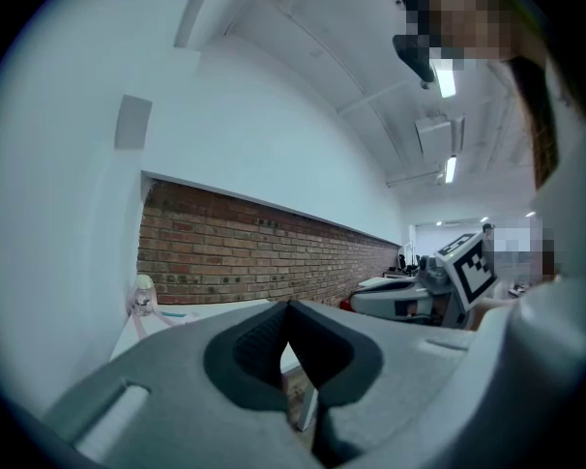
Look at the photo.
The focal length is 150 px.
(1) What distance separates point (275, 131) from the camera?
(a) 97.3 cm
(b) 191.0 cm
Solution: a
(2) How far off is point (365, 279) from whoever took this picture?
(a) 446.6 cm
(b) 117.9 cm
(c) 229.4 cm
Solution: c
(3) Which is nearer in depth, point (257, 166) or point (258, 259)?
(a) point (258, 259)
(b) point (257, 166)
Solution: b
(4) Depth reading at point (281, 142)?
(a) 101.6 cm
(b) 54.6 cm
Solution: a
(5) How far is point (272, 231) from me, looking through this camera?
(a) 110.8 cm
(b) 232.9 cm
Solution: a
